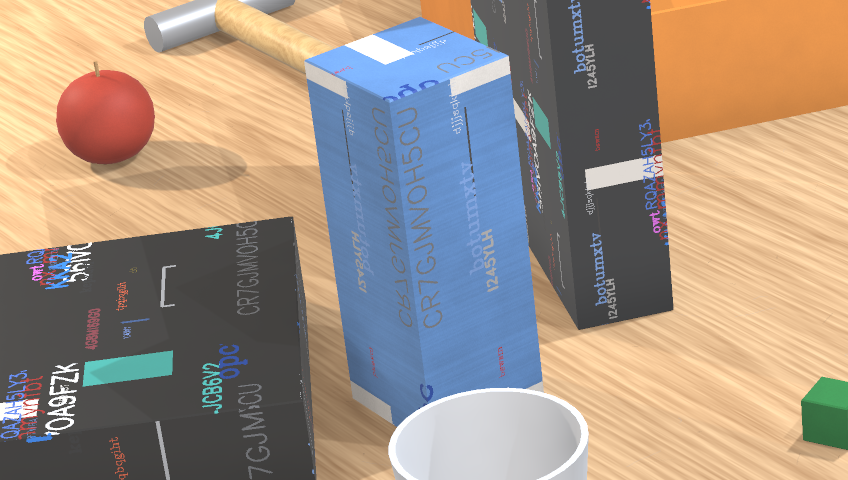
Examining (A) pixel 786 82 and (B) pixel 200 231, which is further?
(A) pixel 786 82

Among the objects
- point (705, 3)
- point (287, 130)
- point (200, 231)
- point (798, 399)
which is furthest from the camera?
point (287, 130)

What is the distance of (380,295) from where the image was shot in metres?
1.282

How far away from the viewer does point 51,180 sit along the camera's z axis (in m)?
1.635

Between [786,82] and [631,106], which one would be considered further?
[786,82]

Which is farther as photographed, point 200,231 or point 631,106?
point 200,231

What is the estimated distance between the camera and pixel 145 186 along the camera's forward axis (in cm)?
161.1

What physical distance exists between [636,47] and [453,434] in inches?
11.36

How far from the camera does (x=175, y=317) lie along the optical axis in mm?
1337

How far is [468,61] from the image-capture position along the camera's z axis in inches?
48.66

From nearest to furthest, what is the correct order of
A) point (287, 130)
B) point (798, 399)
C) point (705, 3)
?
point (798, 399)
point (705, 3)
point (287, 130)

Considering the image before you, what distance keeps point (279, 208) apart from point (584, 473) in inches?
20.57

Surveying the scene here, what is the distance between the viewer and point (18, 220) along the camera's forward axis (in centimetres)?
158.8

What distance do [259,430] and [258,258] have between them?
0.157m

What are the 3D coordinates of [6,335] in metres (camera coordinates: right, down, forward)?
(-0.218, 0.050, 1.340)

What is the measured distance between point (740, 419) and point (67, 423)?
1.101ft

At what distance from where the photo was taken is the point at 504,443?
112.7 centimetres

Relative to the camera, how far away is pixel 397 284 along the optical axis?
1.263 metres

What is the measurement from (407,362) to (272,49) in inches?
20.20

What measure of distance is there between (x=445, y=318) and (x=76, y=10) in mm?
711

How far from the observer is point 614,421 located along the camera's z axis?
51.25 inches

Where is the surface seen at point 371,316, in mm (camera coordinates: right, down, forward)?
(-27, 39, 1298)

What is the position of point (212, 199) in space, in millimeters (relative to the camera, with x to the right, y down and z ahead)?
(-131, -25, 1584)
